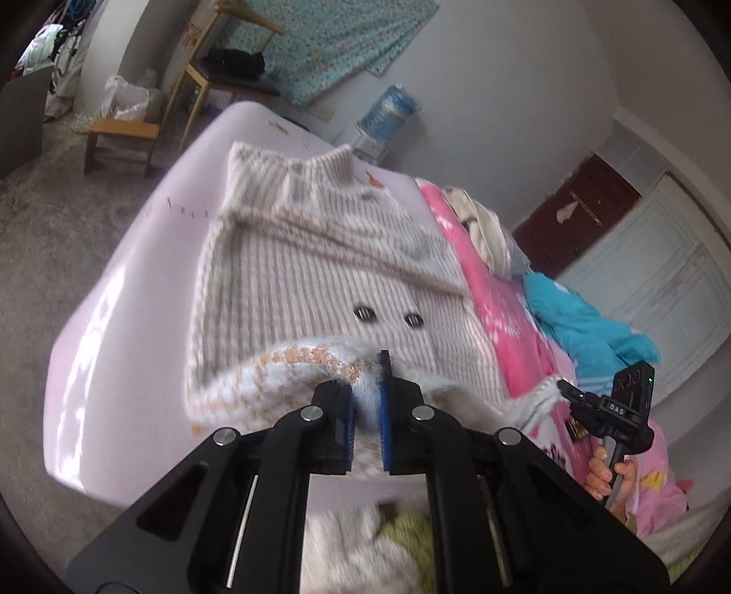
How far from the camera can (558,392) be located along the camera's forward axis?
0.28 metres

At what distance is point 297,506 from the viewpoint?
4.8cm

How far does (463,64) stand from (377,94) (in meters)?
0.72

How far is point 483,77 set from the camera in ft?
5.12

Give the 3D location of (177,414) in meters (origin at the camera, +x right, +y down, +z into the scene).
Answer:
(-0.138, 0.090, 0.156)

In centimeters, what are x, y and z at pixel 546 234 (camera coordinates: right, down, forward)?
(199.3, -64.4, 263.3)

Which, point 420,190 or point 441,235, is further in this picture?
point 420,190

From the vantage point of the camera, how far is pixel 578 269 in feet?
7.44

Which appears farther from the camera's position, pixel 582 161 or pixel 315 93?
pixel 582 161

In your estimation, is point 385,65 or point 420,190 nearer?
point 420,190

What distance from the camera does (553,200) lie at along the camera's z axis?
2588mm

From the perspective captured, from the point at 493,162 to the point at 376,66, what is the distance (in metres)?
1.41

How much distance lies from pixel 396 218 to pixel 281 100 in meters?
1.58

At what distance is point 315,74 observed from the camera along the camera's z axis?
1.38m

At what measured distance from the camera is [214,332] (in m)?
0.20

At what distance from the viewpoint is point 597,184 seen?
2.15 meters

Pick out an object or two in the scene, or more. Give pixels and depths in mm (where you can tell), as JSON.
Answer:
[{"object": "checked cardigan", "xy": [320, 274], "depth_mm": 324}, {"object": "bed", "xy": [114, 320]}]

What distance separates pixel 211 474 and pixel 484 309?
0.62 meters
